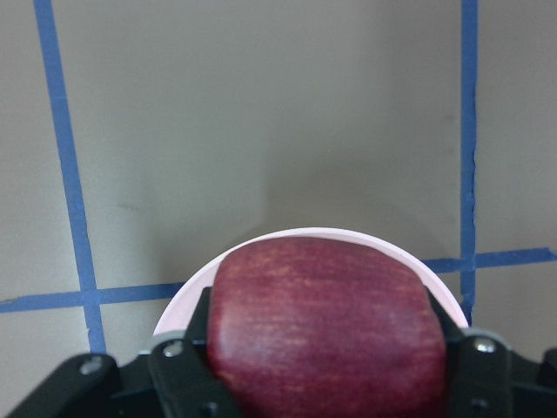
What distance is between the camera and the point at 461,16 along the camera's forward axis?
0.238 m

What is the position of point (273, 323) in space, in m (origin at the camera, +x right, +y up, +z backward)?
(-0.003, -0.032, -0.113)

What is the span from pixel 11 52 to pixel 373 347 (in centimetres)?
24.9

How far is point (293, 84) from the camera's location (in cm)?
24.0

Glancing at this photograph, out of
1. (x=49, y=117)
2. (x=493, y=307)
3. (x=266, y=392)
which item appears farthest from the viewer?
(x=493, y=307)

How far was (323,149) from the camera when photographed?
0.809ft

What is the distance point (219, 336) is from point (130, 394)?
2.6 cm

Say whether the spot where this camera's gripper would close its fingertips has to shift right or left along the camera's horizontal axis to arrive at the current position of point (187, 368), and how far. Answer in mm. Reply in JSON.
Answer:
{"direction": "left", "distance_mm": 35}

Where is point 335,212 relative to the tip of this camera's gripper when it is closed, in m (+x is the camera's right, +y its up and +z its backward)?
(0.020, 0.036, -0.094)

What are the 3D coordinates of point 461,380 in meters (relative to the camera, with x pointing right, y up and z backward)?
(0.038, -0.038, -0.088)

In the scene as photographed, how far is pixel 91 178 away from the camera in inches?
9.57

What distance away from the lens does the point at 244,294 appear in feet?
0.398

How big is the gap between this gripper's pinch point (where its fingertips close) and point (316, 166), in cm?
11.0

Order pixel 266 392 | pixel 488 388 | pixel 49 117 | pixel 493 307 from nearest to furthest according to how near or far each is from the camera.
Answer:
pixel 488 388 → pixel 266 392 → pixel 49 117 → pixel 493 307

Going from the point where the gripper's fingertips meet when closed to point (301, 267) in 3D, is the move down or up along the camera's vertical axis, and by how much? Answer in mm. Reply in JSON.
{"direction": "up", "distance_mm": 19}

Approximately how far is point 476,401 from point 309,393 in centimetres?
4.5

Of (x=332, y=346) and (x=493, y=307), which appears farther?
(x=493, y=307)

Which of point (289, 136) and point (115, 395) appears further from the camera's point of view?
point (289, 136)

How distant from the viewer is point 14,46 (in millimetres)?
229

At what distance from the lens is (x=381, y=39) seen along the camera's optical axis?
9.36 inches

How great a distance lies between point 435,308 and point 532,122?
0.179 metres

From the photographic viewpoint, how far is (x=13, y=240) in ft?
0.810

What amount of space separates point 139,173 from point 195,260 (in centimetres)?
6.3

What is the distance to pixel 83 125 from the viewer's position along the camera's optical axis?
238mm

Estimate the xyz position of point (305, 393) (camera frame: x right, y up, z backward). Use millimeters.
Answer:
(5, -50, -110)

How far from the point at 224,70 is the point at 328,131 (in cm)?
7.1

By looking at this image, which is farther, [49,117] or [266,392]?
[49,117]
